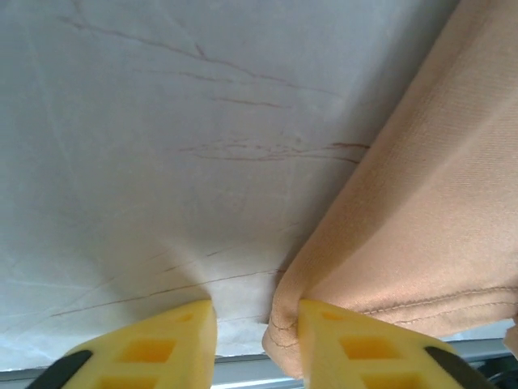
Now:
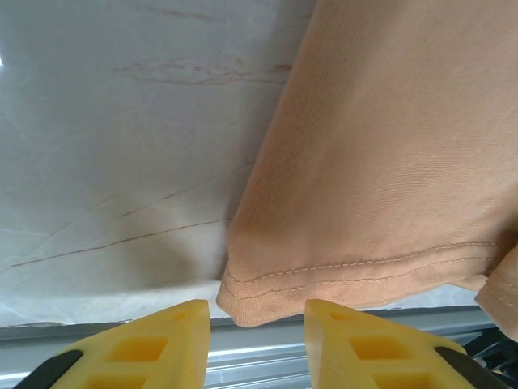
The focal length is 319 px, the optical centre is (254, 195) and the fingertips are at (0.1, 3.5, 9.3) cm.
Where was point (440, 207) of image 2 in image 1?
[475, 257]
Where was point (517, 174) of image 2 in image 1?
out of view
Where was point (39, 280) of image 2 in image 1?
[75, 327]
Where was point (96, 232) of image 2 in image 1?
[138, 285]
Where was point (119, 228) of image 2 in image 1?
[161, 281]
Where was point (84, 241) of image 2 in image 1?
[125, 293]
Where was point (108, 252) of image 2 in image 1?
[147, 301]
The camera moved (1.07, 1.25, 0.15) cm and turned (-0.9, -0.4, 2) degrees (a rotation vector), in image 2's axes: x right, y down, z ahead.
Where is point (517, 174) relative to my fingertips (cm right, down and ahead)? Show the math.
Match in image 1: out of view, so can't triangulate
Estimated depth ~ 10.1 cm
Right of the camera ~ 8.5 cm
Down from the camera ~ -0.7 cm
Offset = (right, down, depth) - fingertips = (8.5, -0.7, 10.1) - (0.1, 3.5, 9.3) = (8.4, -4.2, 0.8) cm
Between the fingers? no
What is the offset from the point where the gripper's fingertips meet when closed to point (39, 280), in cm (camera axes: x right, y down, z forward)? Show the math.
Match in image 1: (75, 327)
Lens distortion: small
With the camera's turn undone = (75, 327) rotated by (0.9, 0.4, -2) degrees = (84, 327)
Shift in y = 327 - 280 = 47 px
Pixels from centre = 327 - 195 = 132 px
Depth = (focal length * move down - pixels from centre * move ahead) / shift = (319 * 1.25 - 132 * 0.15) / 47 = (398.75 - 19.8) / 47 = 378.95 / 47 = 8.1 cm
Right of the camera = (x - centre x) * depth / focal length = (39 - 254) * 8.1 / 319 = -5.5 cm
Down from the camera = (y - centre y) * depth / focal length = (280 - 195) * 8.1 / 319 = 2.2 cm
Offset = (right, down, depth) - fingertips = (-5.5, 2.2, 8.1) - (0.1, 3.5, 9.3) = (-5.6, -1.3, -1.2) cm
Between the fingers? no
